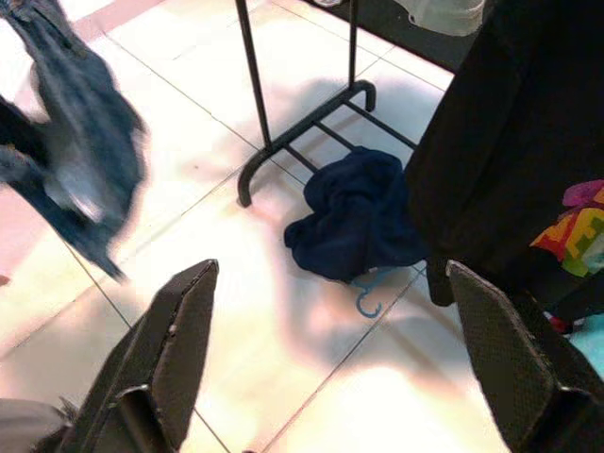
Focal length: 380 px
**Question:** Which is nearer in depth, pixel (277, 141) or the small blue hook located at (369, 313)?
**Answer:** small blue hook located at (369, 313)

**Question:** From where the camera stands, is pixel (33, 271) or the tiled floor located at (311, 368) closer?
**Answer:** tiled floor located at (311, 368)

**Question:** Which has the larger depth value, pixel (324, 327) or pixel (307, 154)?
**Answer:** pixel (307, 154)

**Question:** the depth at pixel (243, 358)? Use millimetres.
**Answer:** 758

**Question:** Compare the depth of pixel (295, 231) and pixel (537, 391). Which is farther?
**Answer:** pixel (295, 231)

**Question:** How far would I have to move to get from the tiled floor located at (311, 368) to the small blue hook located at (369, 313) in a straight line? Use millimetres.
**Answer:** 159

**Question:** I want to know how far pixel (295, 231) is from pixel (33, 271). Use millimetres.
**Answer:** 617

